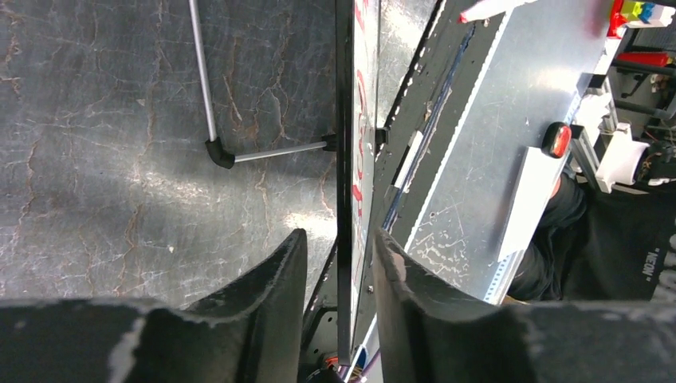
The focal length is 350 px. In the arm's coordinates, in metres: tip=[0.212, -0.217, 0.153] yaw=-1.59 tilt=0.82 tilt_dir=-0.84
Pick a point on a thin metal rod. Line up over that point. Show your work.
Thin metal rod: at (202, 72)
Going straight down, the gripper lands at: (220, 163)
Gap right in the picture ≈ -0.003 m
Gap up in the picture ≈ 0.065 m
Picture right, in the arm's axes = (cos(yaw), sin(yaw)) = (cos(-1.59), sin(-1.59)) = (-0.019, -1.000)
Picture up, in the arm's axes = (-sin(yaw), cos(yaw)) = (1.000, -0.019)
Move = gap right × picture right + gap up × picture up = -0.003 × (-0.019, -1.000) + 0.065 × (1.000, -0.019) = (0.065, 0.002) m
Goal = tip + move = (0.212, -0.217) + (0.065, 0.002) = (0.277, -0.215) m
Distance to move = √(0.065² + 0.002²) = 0.065 m
Already lined up (within 0.02 m)? 0.065 ≥ 0.02, so no
